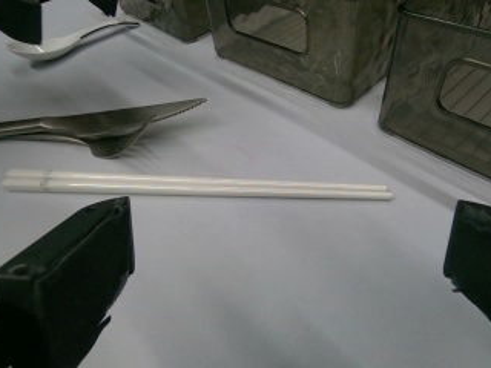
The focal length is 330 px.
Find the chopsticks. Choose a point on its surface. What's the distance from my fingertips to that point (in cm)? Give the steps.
Where the fingertips would meet: at (280, 203), depth ≈ 11.2 cm
Chopsticks: at (198, 184), depth ≈ 20.8 cm
Forward = object depth - fingertip depth = 20.8 - 11.2 = 9.6 cm
Right of the fingertips ≈ -4.4 cm
Down from the fingertips ≈ -0.6 cm
Total distance = sqrt(forward^2 + right^2 + down^2) = sqrt(9.6^2 + (-4.4)^2 + (-0.6)^2) = 10.6 cm
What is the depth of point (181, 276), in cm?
16.8
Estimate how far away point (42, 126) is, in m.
0.249
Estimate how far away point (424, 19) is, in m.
0.163
